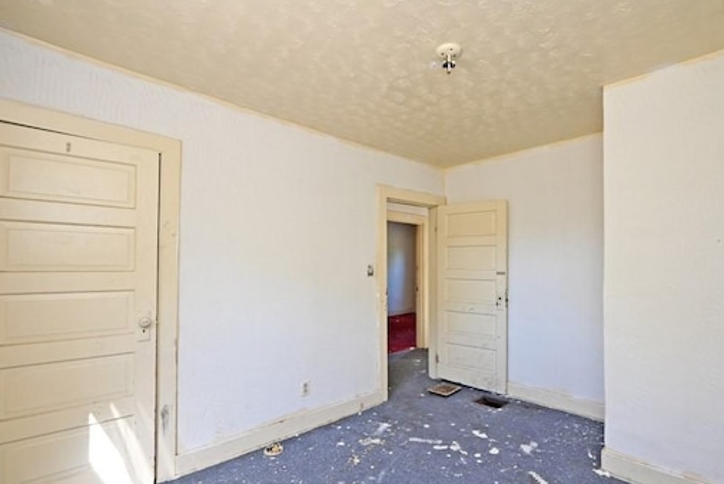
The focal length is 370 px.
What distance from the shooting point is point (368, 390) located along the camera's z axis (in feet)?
11.2

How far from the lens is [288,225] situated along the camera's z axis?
119 inches

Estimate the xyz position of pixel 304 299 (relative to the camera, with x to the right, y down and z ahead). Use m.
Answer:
(-0.46, 0.48, 3.07)

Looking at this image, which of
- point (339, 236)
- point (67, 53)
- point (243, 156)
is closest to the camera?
point (67, 53)

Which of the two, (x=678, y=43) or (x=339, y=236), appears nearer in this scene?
(x=678, y=43)

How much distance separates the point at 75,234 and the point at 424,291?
477cm

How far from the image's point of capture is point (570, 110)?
2.66 meters

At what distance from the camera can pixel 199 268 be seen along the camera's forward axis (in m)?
2.57

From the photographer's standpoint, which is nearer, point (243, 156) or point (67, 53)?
point (67, 53)

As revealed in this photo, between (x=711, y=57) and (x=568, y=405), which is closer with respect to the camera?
(x=711, y=57)

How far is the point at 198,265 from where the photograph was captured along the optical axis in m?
2.56

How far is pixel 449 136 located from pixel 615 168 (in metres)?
1.38

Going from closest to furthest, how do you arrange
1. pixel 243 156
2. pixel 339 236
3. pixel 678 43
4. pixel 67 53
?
pixel 678 43 < pixel 67 53 < pixel 243 156 < pixel 339 236

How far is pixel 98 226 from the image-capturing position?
7.32 feet

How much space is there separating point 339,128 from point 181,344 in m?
1.98

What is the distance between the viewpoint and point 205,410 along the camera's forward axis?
2515 mm

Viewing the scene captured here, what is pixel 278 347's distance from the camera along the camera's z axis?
9.48ft

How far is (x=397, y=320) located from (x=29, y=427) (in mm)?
6760

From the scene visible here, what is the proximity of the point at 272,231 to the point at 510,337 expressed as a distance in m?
2.53

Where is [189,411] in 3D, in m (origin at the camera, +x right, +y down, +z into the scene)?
(-1.10, 1.11, 2.46)

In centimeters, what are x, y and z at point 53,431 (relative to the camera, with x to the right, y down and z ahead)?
(-160, 100, 205)

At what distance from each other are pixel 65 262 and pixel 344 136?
6.96 ft

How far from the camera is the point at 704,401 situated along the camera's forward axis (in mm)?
1803
